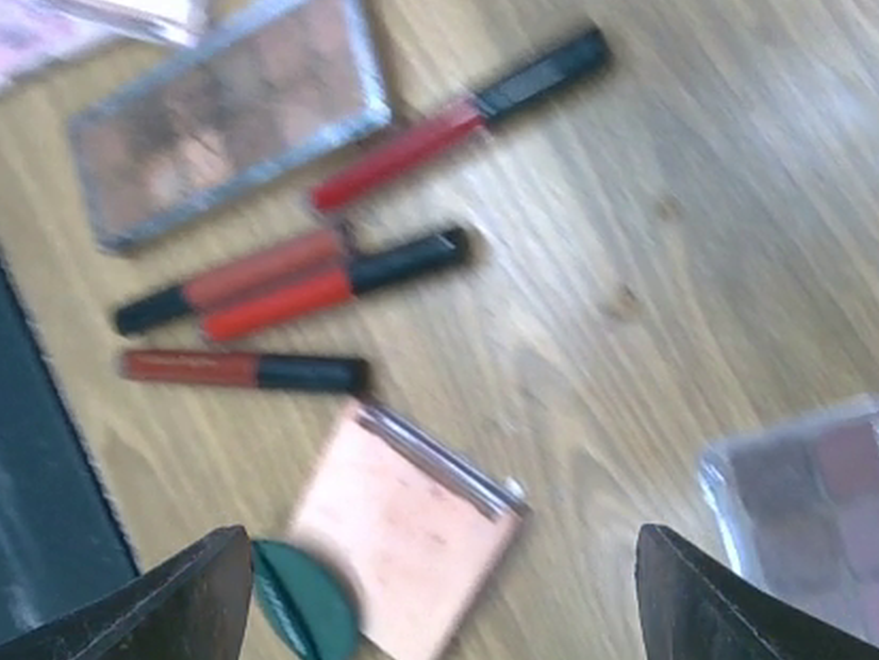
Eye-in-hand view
Operator: whats the distance to the slim dark-red tube at <456, 122> from the gripper fingers
(in centimetres)
Robot: 14.2cm.
Operator: depth of the eyeshadow palette at <282, 88>
(in centimetres)
Robot: 26.6cm.
Operator: how far sideways is the eyeshadow palette at <282, 88> from the tool tip
(in centimetres)
Robot: Left: 5.4cm.
